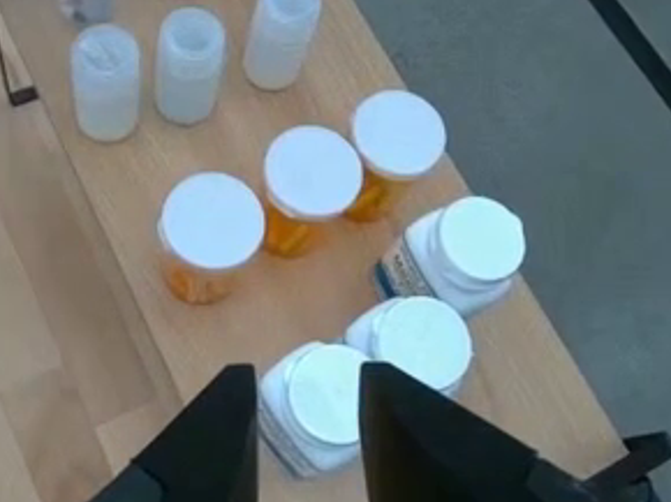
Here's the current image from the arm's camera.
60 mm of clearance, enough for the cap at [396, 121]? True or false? True.
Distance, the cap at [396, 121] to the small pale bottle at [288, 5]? 87 mm.
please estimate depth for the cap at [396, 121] 358 mm.
